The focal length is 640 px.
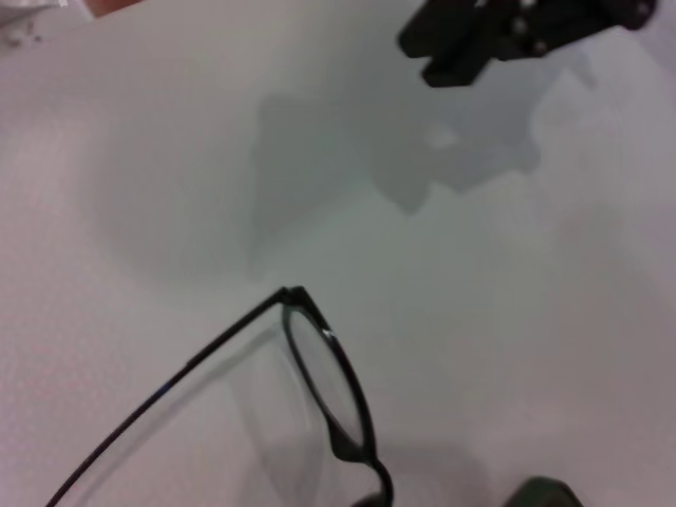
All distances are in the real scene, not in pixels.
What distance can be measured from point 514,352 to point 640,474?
0.102m

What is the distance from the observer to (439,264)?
0.969ft

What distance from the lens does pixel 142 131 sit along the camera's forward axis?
0.812 feet

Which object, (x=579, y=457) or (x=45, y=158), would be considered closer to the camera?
(x=45, y=158)

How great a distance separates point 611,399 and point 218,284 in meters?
0.213

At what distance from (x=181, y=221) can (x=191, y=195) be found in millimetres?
11

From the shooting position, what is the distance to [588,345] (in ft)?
1.087

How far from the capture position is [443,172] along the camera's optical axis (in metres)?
0.305

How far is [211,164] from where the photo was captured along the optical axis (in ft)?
0.842

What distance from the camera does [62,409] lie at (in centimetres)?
23.2

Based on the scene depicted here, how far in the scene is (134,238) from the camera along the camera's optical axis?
243 mm

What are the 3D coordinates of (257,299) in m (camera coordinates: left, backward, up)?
(0.036, -0.259, -0.018)

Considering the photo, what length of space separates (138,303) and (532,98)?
227 millimetres

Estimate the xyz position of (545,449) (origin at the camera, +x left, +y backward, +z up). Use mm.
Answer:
(-97, -313, -94)

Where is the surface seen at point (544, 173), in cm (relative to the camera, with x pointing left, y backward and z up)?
(-10.4, -33.6, 4.3)

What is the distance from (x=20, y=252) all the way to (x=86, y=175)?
0.036 meters

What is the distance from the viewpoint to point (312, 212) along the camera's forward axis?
0.272 meters

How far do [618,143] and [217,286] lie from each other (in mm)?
244

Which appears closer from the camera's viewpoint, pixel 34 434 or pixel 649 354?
pixel 34 434

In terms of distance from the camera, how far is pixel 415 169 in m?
0.297

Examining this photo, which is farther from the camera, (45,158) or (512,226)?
(512,226)
